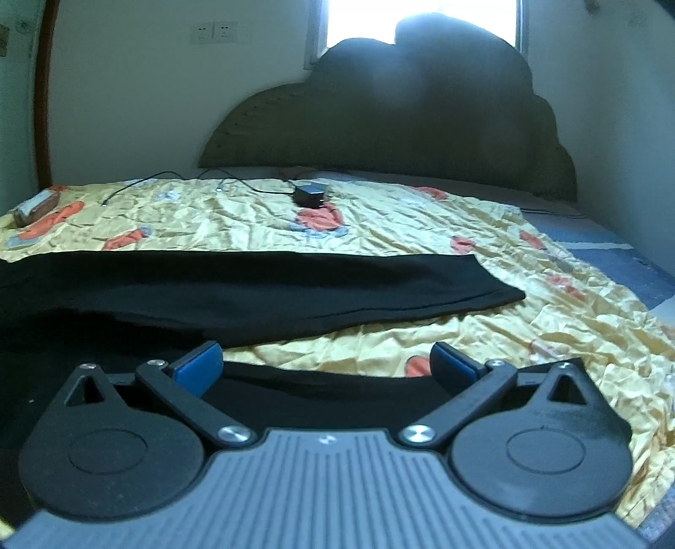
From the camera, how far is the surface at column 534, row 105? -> Roughly 123.4 centimeters from the viewpoint.
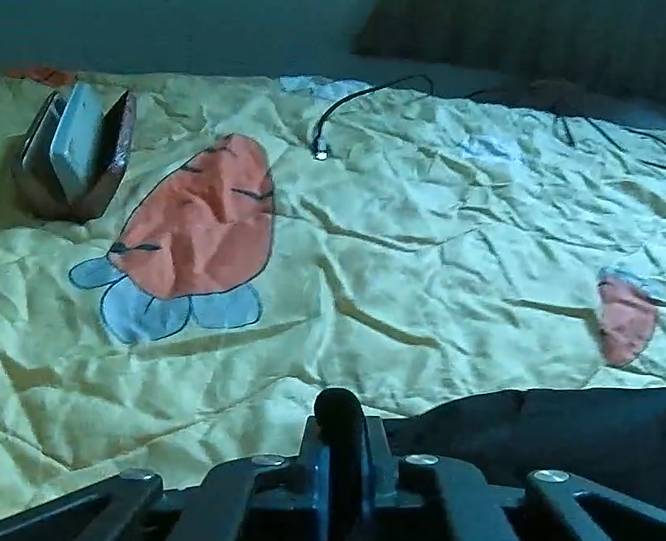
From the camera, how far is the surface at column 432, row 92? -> Roughly 99.7 centimeters from the viewpoint.
